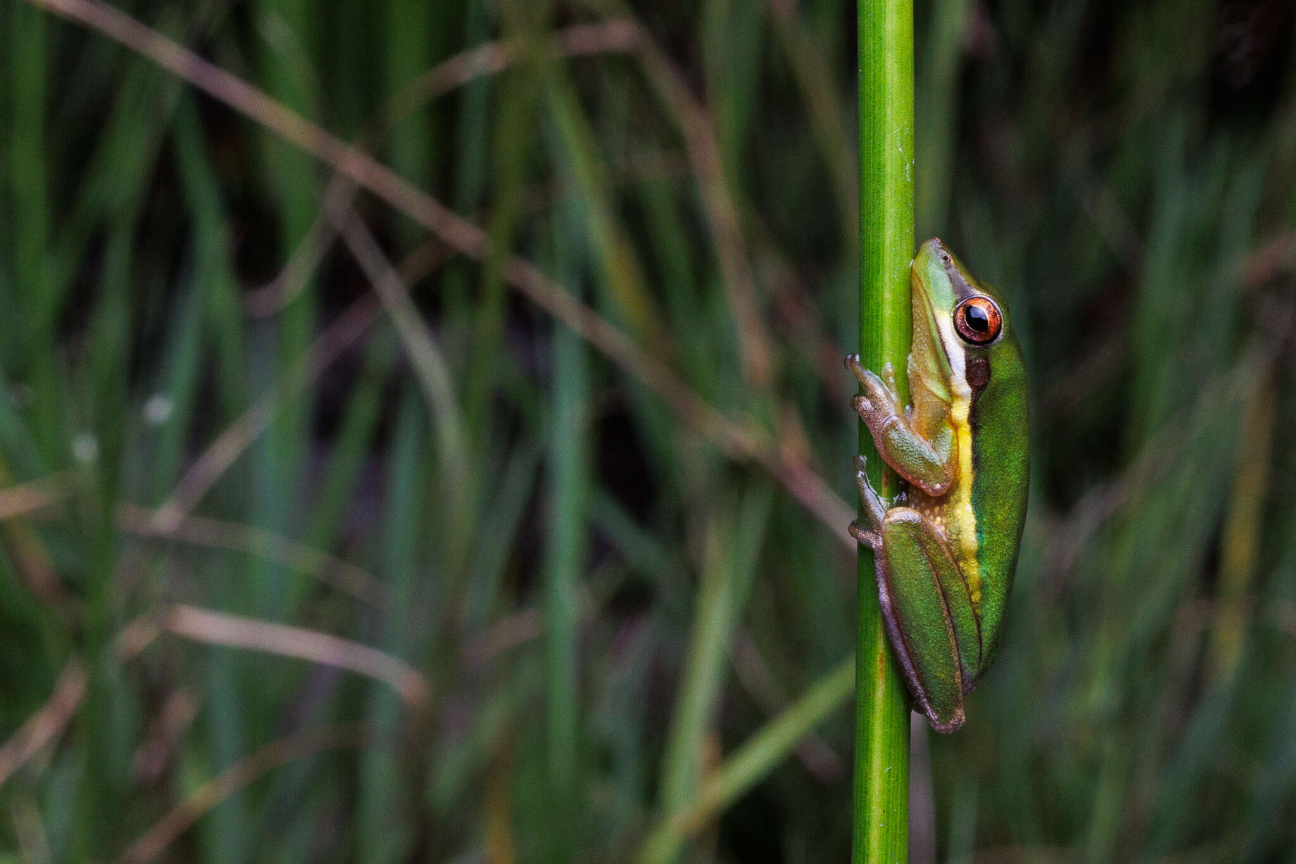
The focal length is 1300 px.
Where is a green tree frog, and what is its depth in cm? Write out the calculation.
Position in the image: (948, 483)
Edge pixels: (940, 728), (952, 254)
Size in the image = √((952 - 940)² + (728 - 254)²) = 474 px
Actual size ≈ 2.7 cm
Depth = focal length · actual size / size in the image = 1300 · 2.7 / 474 = 7.4 cm
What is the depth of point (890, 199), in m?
0.05
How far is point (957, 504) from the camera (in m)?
0.08
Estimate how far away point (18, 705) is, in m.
0.11
